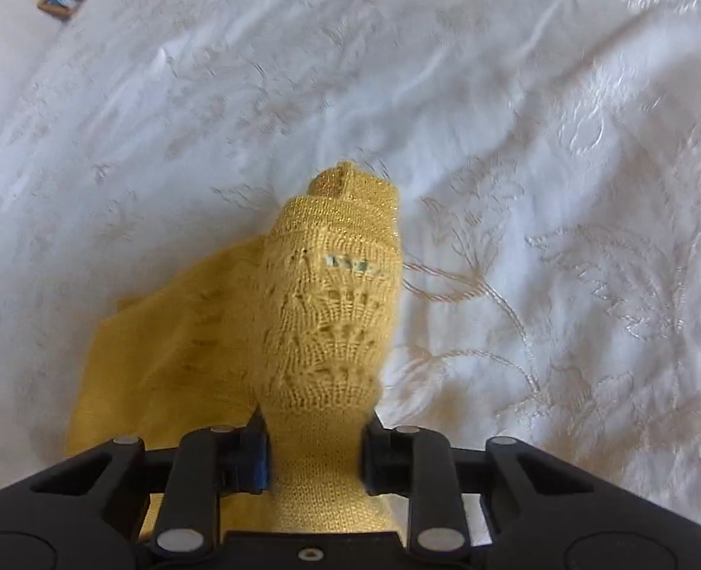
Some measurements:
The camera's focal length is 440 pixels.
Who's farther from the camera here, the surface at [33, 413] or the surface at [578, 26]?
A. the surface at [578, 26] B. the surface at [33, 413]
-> B. the surface at [33, 413]
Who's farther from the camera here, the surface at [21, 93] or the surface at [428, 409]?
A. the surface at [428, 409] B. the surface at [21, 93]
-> B. the surface at [21, 93]
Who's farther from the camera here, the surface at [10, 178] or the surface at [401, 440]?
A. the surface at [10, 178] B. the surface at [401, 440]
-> A. the surface at [10, 178]
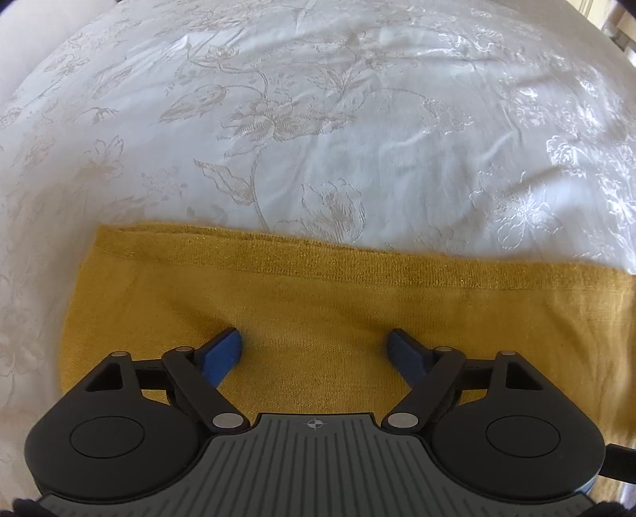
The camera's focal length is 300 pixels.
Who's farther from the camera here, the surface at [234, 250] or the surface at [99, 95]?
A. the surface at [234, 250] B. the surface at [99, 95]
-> B. the surface at [99, 95]
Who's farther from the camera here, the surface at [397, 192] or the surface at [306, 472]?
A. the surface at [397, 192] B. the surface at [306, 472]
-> A. the surface at [397, 192]
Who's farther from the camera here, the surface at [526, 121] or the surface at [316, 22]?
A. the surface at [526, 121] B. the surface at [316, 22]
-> B. the surface at [316, 22]
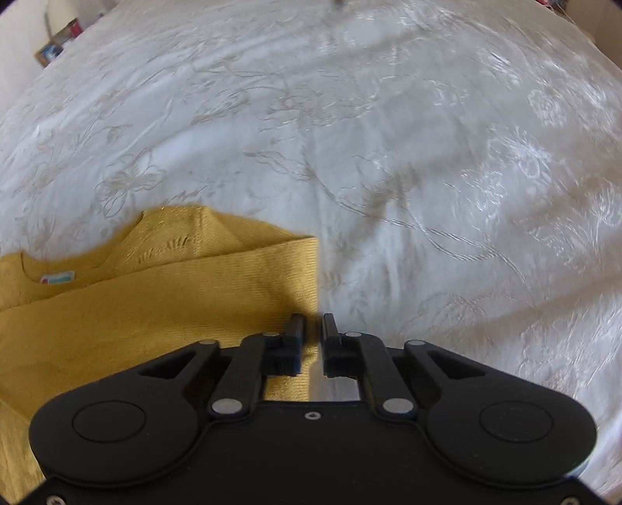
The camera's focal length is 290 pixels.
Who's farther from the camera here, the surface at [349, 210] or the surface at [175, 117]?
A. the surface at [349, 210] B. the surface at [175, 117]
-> B. the surface at [175, 117]
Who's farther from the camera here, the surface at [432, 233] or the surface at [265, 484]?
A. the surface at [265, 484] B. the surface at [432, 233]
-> B. the surface at [432, 233]
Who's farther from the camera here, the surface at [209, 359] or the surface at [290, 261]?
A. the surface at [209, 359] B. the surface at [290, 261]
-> B. the surface at [290, 261]
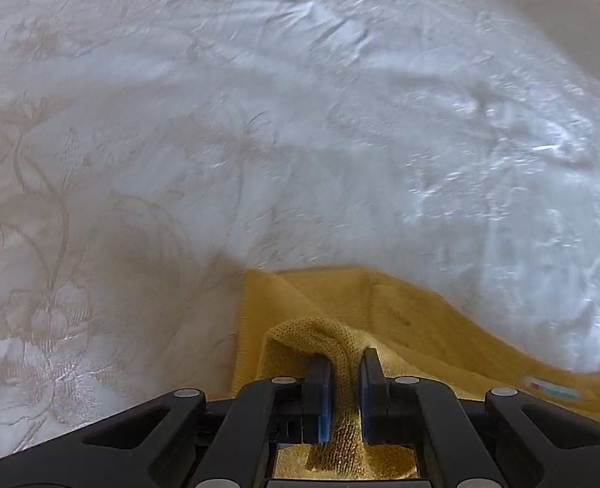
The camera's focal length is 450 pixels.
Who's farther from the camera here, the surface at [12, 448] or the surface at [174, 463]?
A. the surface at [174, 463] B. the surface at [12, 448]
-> B. the surface at [12, 448]
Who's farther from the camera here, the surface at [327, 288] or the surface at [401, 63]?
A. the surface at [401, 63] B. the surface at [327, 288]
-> A. the surface at [401, 63]
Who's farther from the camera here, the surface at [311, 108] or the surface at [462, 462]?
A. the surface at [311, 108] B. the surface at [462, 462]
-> A. the surface at [311, 108]
